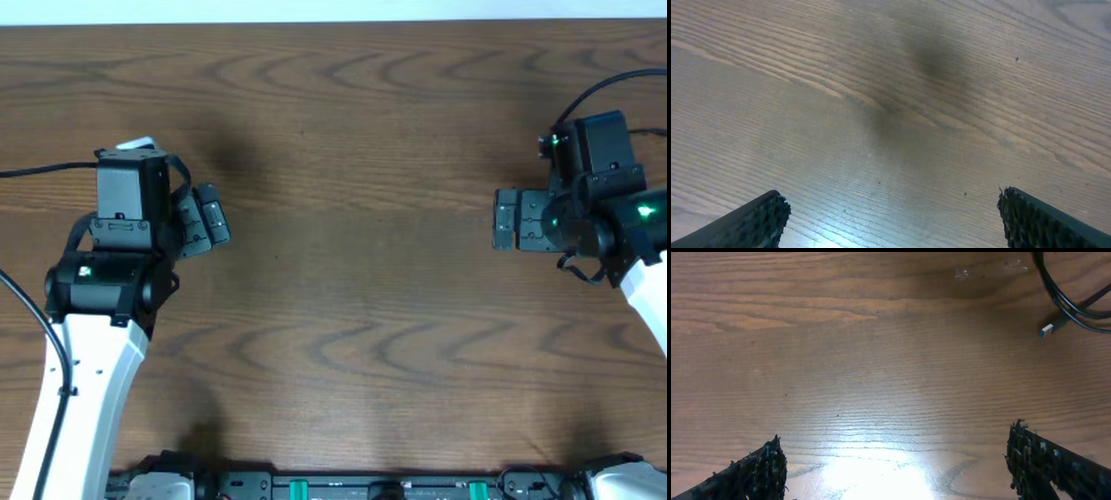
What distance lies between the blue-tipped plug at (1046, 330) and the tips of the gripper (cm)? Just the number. 25.3
